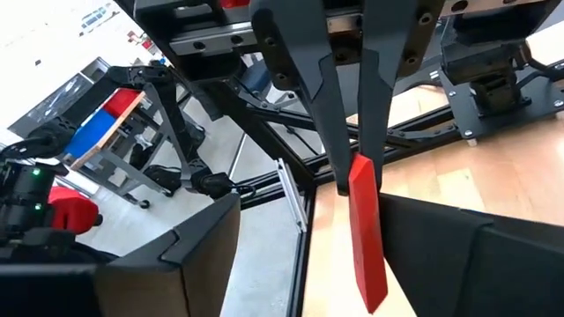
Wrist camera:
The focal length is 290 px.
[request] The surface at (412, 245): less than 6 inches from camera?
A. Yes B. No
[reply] A
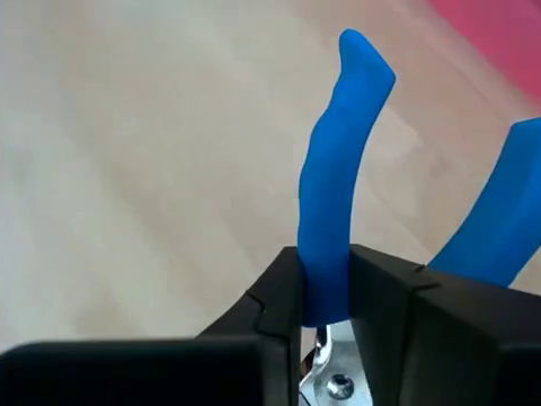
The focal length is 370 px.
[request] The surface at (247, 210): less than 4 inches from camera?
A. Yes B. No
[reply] B
